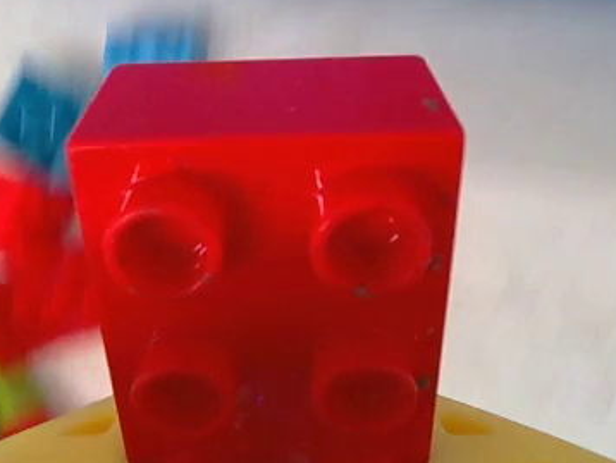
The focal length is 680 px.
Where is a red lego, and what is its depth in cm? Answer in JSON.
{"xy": [267, 203], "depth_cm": 5.5}
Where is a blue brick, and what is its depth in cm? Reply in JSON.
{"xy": [38, 117], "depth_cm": 23.5}
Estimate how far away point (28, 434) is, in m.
0.08
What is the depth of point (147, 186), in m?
0.05
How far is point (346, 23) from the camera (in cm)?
23.8
